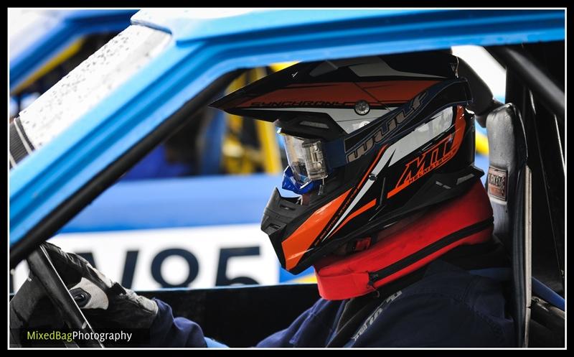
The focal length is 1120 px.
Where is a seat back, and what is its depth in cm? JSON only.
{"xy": [511, 205], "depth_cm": 157.6}
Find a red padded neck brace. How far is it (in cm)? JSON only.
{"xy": [409, 246], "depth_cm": 152.1}
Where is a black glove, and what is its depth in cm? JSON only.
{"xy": [101, 294], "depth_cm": 163.8}
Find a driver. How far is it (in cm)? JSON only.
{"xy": [361, 213], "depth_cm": 153.4}
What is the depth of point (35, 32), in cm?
137.7
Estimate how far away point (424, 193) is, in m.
1.534
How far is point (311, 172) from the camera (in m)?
1.526
